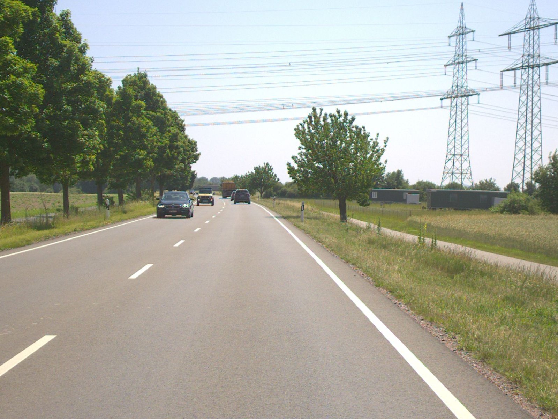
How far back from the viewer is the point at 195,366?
409 inches

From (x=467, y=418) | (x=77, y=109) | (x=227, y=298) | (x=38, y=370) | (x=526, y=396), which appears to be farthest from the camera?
(x=77, y=109)

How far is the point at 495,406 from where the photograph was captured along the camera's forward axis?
858 cm

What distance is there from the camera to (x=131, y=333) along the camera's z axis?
1271cm

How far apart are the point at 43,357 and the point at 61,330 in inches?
73.3

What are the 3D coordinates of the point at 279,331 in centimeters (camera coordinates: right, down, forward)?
(1, 132, 1296)

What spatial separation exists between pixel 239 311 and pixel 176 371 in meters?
4.96

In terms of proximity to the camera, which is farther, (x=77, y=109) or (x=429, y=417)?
(x=77, y=109)

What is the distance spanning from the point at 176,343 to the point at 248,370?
200 cm

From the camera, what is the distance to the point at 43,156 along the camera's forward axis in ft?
155

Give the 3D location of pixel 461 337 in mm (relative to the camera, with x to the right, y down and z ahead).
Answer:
(1964, 1360, 12852)

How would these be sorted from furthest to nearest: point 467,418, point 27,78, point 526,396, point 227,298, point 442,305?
point 27,78
point 227,298
point 442,305
point 526,396
point 467,418

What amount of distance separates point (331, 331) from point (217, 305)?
3119mm

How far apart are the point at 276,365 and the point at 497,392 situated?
2.25 meters

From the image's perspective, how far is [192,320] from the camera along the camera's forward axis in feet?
46.5

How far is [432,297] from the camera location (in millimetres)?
17119

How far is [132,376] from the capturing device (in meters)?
9.72

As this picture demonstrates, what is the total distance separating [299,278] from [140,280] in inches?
110

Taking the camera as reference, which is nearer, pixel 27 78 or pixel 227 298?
pixel 227 298

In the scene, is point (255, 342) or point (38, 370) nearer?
point (38, 370)

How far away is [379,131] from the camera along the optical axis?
70.7 m

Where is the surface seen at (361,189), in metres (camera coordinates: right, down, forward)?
(4.72, -1.17, 68.76)

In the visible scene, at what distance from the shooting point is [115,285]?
19.0m
